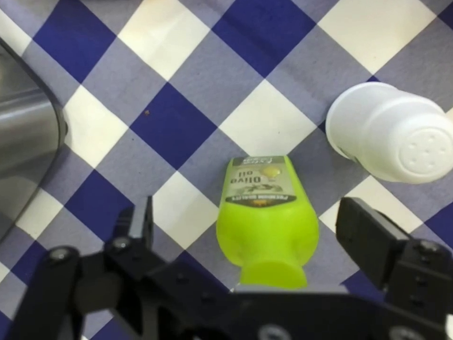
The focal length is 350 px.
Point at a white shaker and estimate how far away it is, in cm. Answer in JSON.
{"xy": [393, 132], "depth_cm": 14.0}
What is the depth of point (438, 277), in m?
0.094
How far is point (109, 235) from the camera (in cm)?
26.2
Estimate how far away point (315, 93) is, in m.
0.207
